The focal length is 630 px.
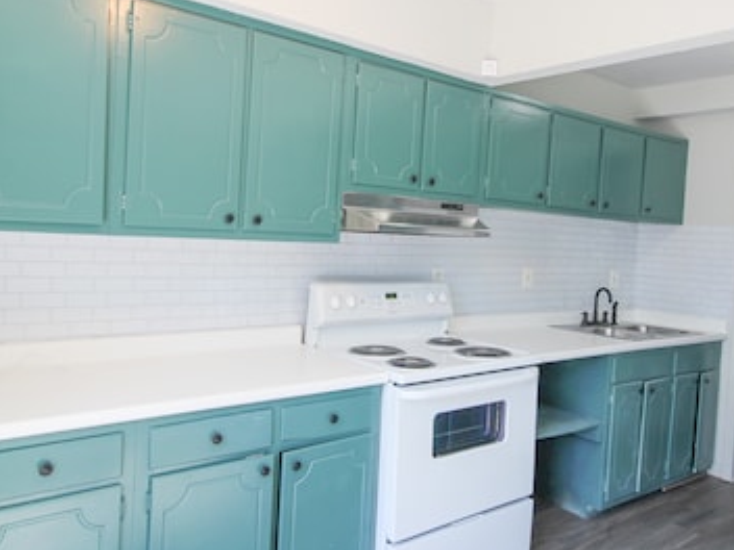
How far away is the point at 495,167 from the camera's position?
3.05 metres

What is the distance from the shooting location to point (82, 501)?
1770 millimetres

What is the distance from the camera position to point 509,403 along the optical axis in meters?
2.63

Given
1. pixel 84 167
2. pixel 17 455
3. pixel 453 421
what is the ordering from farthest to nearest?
1. pixel 453 421
2. pixel 84 167
3. pixel 17 455

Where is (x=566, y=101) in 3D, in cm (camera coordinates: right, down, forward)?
(121, -105, 369)

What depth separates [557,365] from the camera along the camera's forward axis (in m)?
3.49

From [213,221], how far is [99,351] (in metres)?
0.61

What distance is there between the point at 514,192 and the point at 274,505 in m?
1.88

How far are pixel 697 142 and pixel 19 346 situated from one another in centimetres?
396

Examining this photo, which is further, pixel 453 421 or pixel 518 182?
pixel 518 182

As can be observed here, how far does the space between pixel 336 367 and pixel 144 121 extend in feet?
3.47

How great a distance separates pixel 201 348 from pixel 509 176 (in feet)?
5.49

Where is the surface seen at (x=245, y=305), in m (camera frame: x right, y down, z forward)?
(-0.49, 0.12, 2.64)

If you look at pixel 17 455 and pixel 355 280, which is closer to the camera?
pixel 17 455

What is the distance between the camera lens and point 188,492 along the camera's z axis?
1.93m

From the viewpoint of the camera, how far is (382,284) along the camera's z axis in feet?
9.42

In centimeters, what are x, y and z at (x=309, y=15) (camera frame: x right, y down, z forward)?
(-20, -94, 232)

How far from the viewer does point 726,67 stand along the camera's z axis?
11.4 feet

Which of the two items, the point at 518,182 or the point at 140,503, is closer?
the point at 140,503

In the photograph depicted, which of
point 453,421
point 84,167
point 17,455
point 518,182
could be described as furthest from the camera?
point 518,182

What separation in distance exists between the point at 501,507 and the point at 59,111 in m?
2.21

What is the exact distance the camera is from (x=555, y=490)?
347cm

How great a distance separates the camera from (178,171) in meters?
2.18
